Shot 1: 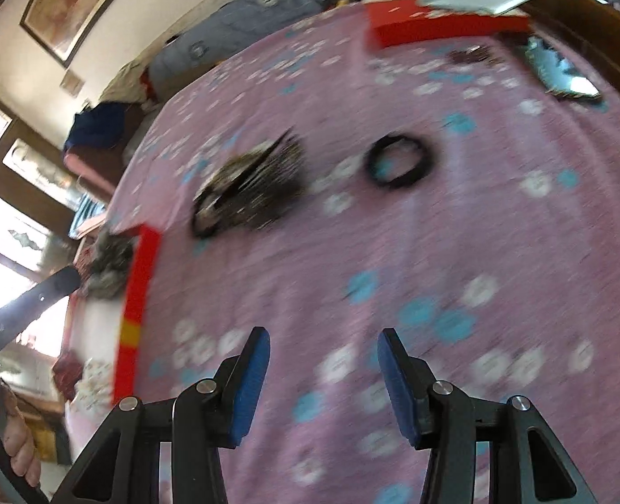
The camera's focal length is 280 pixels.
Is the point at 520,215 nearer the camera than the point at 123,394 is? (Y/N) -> Y
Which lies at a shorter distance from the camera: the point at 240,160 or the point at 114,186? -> point at 240,160
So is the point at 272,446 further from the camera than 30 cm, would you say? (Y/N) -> N
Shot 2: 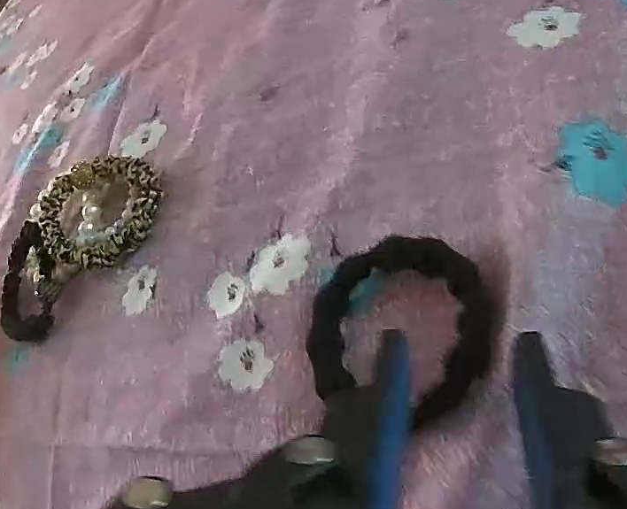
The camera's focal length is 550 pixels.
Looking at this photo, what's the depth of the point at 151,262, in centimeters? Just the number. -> 22
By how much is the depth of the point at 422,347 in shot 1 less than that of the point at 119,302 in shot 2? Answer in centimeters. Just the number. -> 8
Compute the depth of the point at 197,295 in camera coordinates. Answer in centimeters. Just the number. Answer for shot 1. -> 24
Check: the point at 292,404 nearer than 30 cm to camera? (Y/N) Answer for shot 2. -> Y
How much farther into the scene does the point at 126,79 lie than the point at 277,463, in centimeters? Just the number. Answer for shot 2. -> 22
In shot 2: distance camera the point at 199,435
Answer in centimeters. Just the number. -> 18
